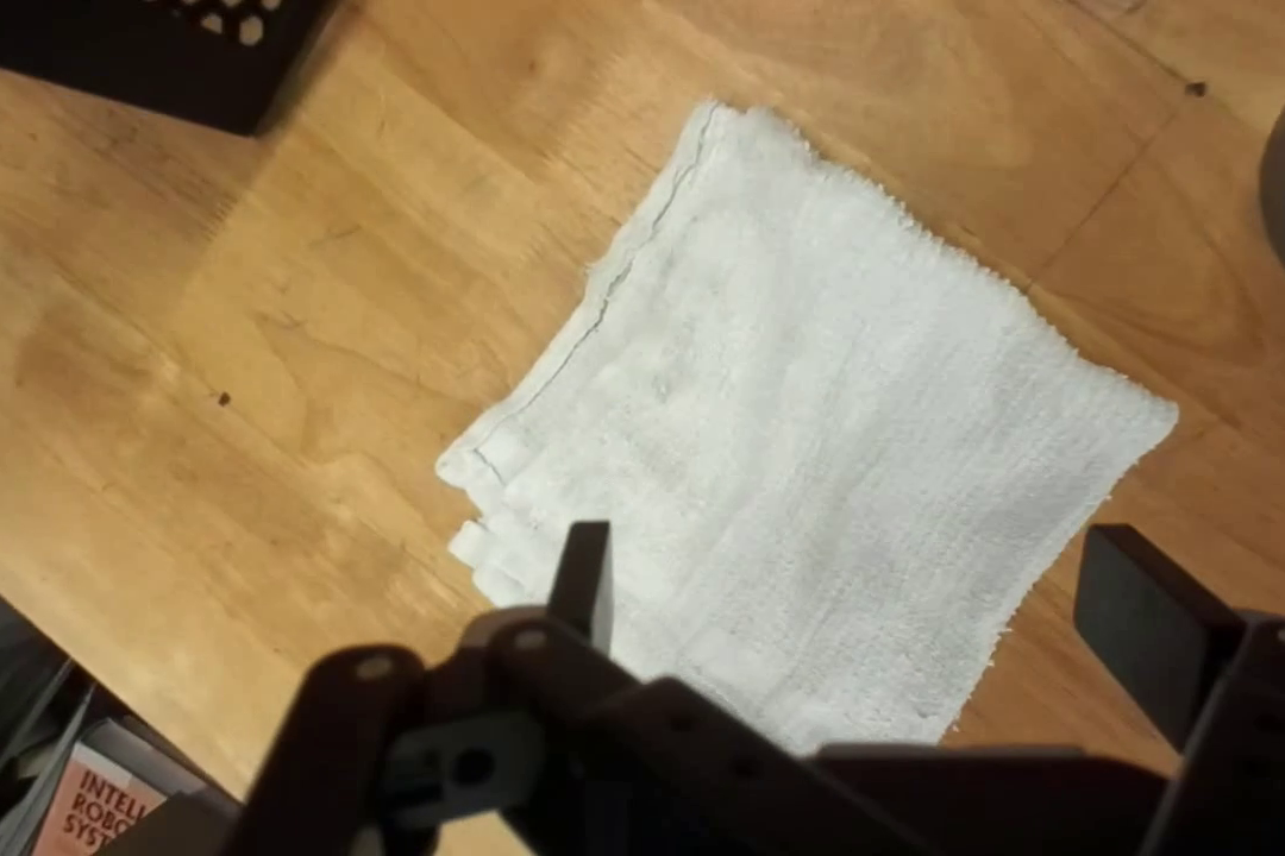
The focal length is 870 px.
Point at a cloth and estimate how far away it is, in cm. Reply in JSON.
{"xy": [804, 402], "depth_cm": 30.9}
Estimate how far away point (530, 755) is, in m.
0.11
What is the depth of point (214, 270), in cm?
35.8
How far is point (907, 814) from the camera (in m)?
0.09
